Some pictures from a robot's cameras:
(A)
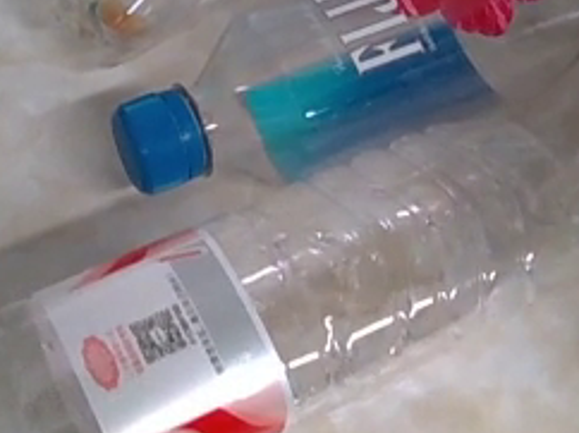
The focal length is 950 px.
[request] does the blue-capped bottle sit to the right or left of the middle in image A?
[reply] right
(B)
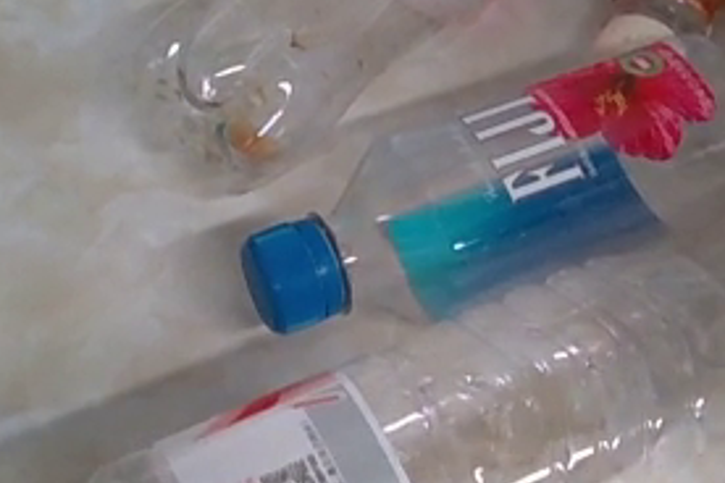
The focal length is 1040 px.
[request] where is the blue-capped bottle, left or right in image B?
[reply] right
